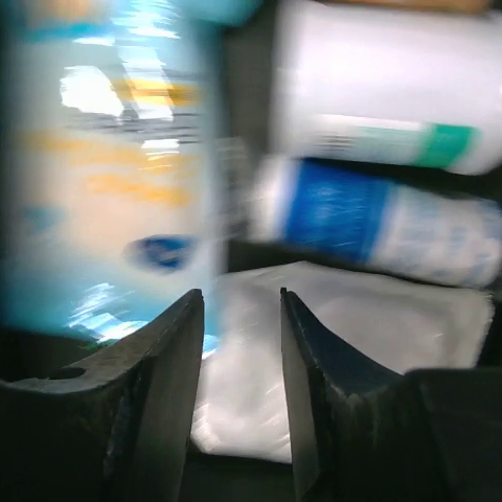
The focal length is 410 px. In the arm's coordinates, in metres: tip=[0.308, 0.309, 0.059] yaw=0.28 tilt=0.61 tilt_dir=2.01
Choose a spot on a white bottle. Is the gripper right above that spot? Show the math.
White bottle: at (381, 224)
Spot straight below the gripper: (250, 276)
Error right in the image ≈ 0.046 m
Error up in the image ≈ 0.030 m
Image right, in the arm's axes = (cos(yaw), sin(yaw)) = (cos(0.28), sin(0.28)) = (0.961, 0.276)
Image up, in the arm's axes = (-sin(yaw), cos(yaw)) = (-0.276, 0.961)
Move = error right × image right + error up × image up = 0.046 × (0.961, 0.276) + 0.030 × (-0.276, 0.961) = (0.036, 0.042) m
New position = tip + move = (0.308, 0.309) + (0.036, 0.042) = (0.344, 0.351) m
Length of the move = √(0.036² + 0.042²) = 0.055 m
Lined up (within 0.02 m)? 0.055 ≥ 0.02, so no
